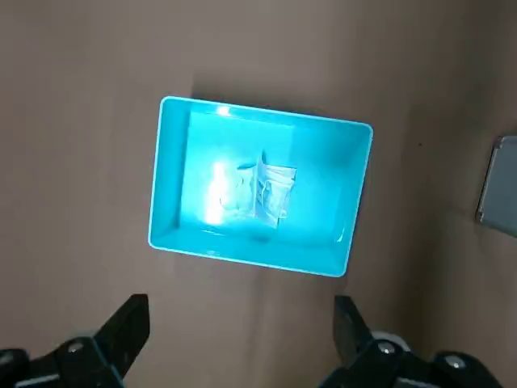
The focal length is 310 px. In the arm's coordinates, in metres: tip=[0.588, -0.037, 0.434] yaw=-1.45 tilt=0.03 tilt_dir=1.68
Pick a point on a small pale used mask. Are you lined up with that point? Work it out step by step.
Small pale used mask: at (262, 190)
Spot straight below the gripper: (267, 196)
Offset right in the picture ≈ -0.010 m
Offset up in the picture ≈ 0.012 m
Picture right, in the arm's axes = (cos(yaw), sin(yaw)) = (cos(-1.45), sin(-1.45)) = (0.121, -0.993)
Picture up, in the arm's axes = (-sin(yaw), cos(yaw)) = (0.993, 0.121)
Move = offset right · picture right + offset up · picture up = -0.010 · (0.121, -0.993) + 0.012 · (0.993, 0.121) = (0.011, 0.011) m
Goal = tip + move = (0.588, -0.037) + (0.011, 0.011) = (0.599, -0.026) m
Distance to move = √(0.011² + 0.011²) = 0.016 m
Lined up (within 0.02 m)? 0.016 < 0.02, so yes
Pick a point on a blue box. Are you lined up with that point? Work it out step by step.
Blue box: at (251, 255)
Spot straight below the gripper: (267, 196)
Offset right in the picture ≈ -0.025 m
Offset up in the picture ≈ -0.091 m
Picture right, in the arm's axes = (cos(yaw), sin(yaw)) = (cos(-1.45), sin(-1.45)) = (0.121, -0.993)
Picture up, in the arm's axes = (-sin(yaw), cos(yaw)) = (0.993, 0.121)
Move = offset right · picture right + offset up · picture up = -0.025 · (0.121, -0.993) + (-0.091) · (0.993, 0.121) = (-0.093, 0.014) m
Goal = tip + move = (0.588, -0.037) + (-0.093, 0.014) = (0.495, -0.023) m
Distance to move = √((-0.093)² + 0.014²) = 0.094 m
Lined up (within 0.02 m)? 0.094 ≥ 0.02, so no
